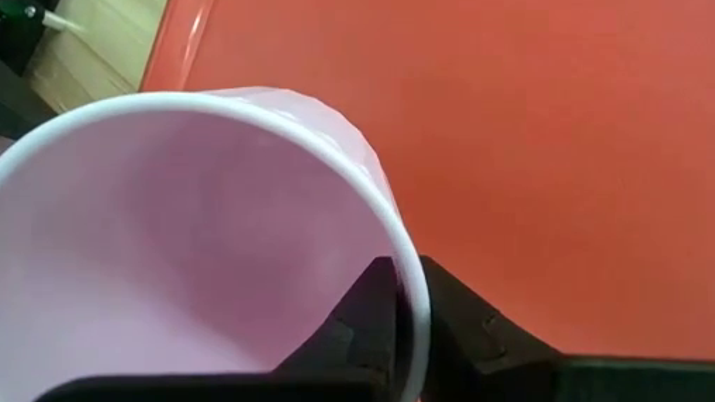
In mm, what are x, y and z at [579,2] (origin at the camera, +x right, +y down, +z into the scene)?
(114, -102, 232)

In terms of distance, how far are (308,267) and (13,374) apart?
87mm

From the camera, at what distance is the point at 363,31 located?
0.909 feet

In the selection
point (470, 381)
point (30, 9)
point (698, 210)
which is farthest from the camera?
point (30, 9)

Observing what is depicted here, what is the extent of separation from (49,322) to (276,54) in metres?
0.23

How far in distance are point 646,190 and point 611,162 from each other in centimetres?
2.0

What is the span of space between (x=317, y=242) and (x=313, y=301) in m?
0.02

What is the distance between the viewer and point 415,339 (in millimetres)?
86

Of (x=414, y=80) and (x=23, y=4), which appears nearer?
(x=414, y=80)

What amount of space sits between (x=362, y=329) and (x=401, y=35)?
0.760ft

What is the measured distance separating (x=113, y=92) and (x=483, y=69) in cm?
28.8

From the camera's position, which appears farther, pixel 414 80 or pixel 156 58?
pixel 156 58

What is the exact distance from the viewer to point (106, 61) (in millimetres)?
368

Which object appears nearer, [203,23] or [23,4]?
[203,23]

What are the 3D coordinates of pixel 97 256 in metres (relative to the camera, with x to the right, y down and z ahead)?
(-0.076, 0.016, 0.132)

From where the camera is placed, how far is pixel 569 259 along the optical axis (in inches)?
8.98

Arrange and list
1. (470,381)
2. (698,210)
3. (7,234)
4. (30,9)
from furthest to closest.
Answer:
(30,9), (698,210), (7,234), (470,381)

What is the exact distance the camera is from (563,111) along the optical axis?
0.23m

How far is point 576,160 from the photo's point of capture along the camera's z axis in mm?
229

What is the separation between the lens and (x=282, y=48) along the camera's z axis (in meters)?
0.30

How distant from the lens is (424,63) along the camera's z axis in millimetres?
262

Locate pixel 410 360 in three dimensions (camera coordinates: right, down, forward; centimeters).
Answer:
(1.0, 3.0, 8.7)

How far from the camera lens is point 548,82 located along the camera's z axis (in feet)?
0.77
